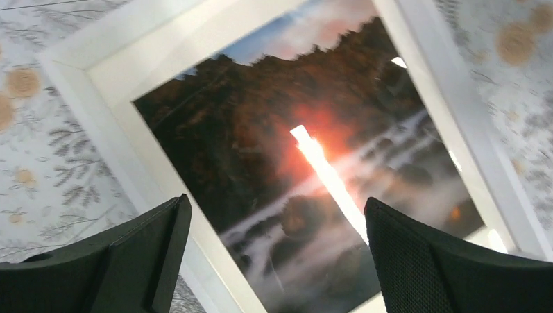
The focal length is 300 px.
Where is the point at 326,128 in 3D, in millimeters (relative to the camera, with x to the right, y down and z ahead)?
(52, -28, 309)

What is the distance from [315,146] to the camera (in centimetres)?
30.9

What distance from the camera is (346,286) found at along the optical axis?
323mm

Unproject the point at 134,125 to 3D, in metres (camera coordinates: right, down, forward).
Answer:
(-0.138, -0.030, 0.291)

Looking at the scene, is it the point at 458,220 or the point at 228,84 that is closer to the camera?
the point at 228,84

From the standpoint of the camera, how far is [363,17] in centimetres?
30.5

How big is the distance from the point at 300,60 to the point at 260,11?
6.1 centimetres

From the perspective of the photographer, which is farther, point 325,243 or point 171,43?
point 325,243

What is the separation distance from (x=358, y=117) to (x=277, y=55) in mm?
104

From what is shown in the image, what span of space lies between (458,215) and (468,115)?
4.39 inches

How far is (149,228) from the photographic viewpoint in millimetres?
103

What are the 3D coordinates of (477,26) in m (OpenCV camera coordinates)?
(0.215, -0.139, 0.317)

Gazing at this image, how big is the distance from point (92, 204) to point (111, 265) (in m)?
0.256

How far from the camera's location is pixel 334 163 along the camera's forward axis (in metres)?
0.312

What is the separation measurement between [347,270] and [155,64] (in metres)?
0.290

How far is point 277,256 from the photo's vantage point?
0.314 metres

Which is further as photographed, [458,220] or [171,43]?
[458,220]

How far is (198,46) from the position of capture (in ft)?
0.957

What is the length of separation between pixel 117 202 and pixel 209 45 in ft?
0.592

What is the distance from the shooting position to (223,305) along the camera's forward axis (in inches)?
12.26

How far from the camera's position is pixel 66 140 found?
0.944 ft
